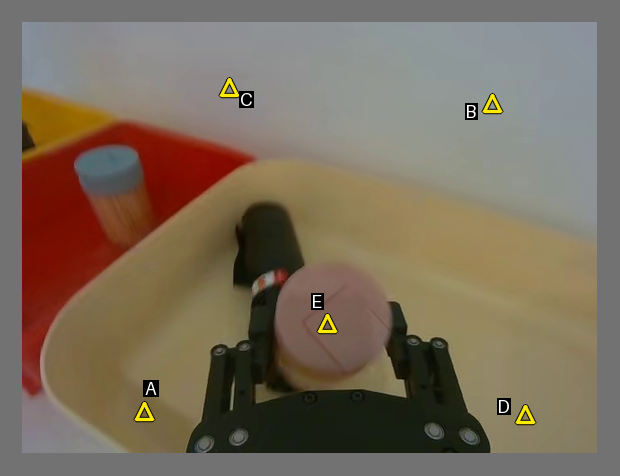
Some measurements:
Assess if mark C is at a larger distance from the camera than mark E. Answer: yes
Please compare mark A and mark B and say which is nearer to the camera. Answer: mark A
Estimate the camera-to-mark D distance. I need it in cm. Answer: 24.0 cm
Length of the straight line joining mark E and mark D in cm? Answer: 18.5 cm
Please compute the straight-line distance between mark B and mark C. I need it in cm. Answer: 25.7 cm
